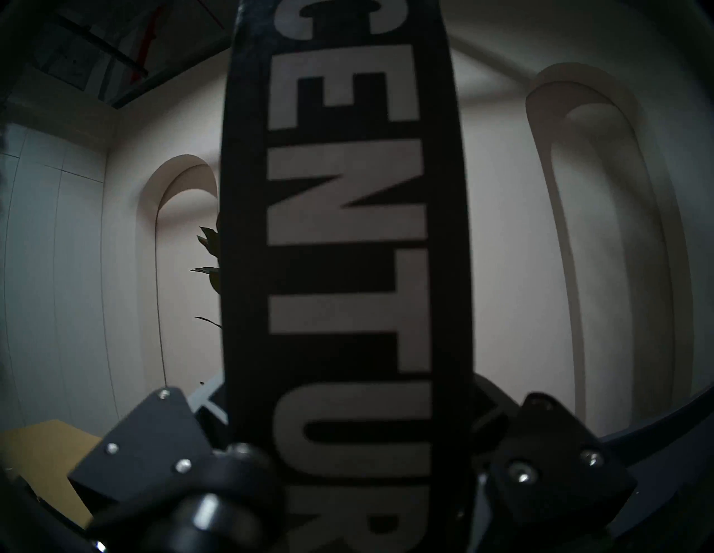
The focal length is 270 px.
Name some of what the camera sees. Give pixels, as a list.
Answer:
- book [348, 232]

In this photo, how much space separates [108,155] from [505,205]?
299.0 centimetres

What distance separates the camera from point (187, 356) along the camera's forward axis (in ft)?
6.006

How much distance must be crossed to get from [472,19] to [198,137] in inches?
74.97

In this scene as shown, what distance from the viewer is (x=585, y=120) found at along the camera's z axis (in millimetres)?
1287

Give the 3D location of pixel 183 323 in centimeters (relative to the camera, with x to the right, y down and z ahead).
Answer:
(-122.6, 35.1, 185.5)

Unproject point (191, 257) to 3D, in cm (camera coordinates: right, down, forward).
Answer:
(-116.4, -12.4, 186.8)

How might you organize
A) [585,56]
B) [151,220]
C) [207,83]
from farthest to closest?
[151,220], [207,83], [585,56]

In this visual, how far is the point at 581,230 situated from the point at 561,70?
0.941m

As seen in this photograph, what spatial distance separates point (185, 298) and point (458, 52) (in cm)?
234.8

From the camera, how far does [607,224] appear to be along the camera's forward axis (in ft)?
4.063

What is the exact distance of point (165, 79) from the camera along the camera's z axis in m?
1.859

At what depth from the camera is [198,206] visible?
1.886 meters

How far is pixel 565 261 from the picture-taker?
1.293 m

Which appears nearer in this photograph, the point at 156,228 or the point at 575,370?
the point at 575,370

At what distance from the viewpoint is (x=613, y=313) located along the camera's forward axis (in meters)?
1.202

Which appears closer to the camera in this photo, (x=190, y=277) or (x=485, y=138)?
(x=485, y=138)

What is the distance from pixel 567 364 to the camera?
1.097 m
